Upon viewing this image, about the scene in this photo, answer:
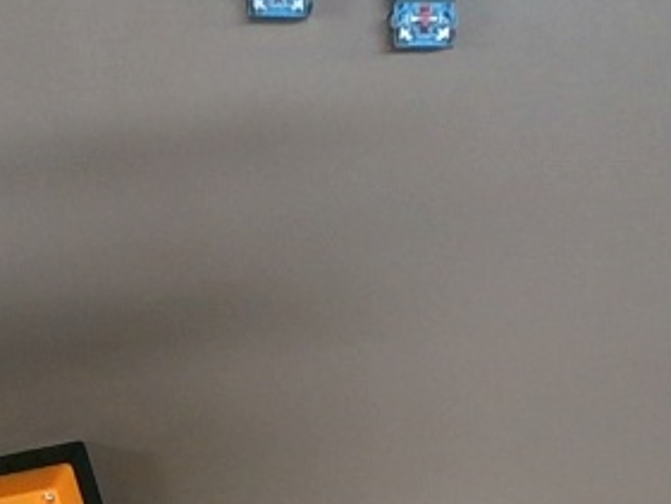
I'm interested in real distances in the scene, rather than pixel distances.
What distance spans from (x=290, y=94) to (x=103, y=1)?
0.392ft

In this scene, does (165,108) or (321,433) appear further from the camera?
(321,433)

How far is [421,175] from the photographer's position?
0.55 meters

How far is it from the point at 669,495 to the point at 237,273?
31.8 cm

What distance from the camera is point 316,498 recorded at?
608 mm

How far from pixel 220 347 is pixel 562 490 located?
0.24 metres

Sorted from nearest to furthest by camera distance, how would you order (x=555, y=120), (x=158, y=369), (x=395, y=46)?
(x=395, y=46) → (x=555, y=120) → (x=158, y=369)

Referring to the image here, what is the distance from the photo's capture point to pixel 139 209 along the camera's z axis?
21.97 inches

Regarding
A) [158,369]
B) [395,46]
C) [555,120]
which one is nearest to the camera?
[395,46]

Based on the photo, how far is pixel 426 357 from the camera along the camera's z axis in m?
0.58

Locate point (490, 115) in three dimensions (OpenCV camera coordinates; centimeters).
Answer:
(9.1, -8.0, 54.5)

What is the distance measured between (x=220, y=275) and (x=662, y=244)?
271 mm

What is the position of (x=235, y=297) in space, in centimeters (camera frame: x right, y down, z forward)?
(-6.2, 2.8, 57.2)

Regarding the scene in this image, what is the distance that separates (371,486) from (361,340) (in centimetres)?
10.1

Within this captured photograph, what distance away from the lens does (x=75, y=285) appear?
570 mm

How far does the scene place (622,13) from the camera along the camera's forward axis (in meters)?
0.53

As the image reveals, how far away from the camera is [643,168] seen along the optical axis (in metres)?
0.55

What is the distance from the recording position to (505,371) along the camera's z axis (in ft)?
1.92

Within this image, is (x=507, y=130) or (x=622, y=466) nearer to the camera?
(x=507, y=130)

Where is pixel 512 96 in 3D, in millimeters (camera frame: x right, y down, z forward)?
(104, -91, 542)

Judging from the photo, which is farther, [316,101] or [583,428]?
[583,428]

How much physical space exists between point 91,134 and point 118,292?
98mm

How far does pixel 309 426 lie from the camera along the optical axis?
59.5 cm
